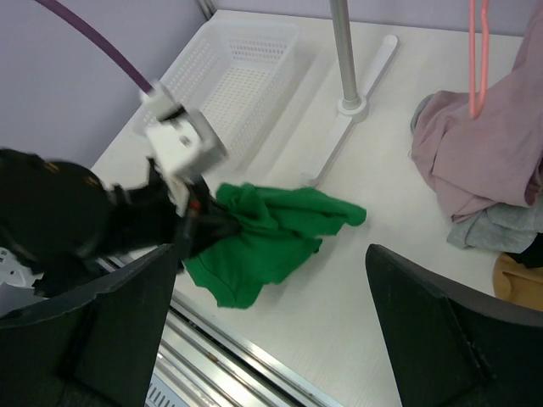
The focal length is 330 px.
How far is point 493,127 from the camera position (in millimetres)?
461

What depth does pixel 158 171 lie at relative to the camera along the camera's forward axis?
0.305 meters

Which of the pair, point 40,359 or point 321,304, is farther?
point 321,304

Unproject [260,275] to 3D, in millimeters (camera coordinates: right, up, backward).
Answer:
(-17, -84, -411)

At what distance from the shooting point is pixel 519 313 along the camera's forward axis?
0.071 meters

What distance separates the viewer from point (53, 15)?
69.0 centimetres

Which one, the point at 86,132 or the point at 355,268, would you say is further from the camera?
the point at 86,132

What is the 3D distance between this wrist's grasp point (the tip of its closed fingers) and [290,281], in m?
0.403

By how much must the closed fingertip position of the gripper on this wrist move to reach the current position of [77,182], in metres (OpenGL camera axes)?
(-0.116, 0.034, -0.047)

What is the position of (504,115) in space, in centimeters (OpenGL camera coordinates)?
(31.5, 12.6, -45.1)

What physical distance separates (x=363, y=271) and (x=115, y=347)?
0.458m

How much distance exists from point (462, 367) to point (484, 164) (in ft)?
1.450

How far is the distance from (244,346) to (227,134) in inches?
16.94

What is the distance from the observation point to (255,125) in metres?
0.650

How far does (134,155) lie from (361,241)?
574mm

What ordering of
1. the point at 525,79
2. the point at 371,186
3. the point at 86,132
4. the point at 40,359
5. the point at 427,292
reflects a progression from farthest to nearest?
1. the point at 86,132
2. the point at 371,186
3. the point at 525,79
4. the point at 427,292
5. the point at 40,359

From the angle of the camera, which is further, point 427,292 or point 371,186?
point 371,186

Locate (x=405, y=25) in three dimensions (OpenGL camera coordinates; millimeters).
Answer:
(281, 391, -706)

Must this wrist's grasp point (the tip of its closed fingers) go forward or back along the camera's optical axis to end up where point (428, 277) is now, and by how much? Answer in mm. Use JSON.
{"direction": "back", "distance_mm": 49}

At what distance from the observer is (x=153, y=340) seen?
0.394 ft

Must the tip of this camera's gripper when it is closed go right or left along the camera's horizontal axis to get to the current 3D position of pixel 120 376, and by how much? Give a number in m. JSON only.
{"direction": "left", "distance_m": 0.042}

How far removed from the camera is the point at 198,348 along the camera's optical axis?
538 mm

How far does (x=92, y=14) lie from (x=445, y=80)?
0.773 metres

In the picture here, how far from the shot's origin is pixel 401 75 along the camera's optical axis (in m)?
0.651

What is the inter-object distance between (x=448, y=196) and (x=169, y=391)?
523 mm

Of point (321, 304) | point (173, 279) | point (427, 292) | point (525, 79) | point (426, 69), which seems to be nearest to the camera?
point (427, 292)

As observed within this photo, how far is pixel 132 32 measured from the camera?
0.837 m
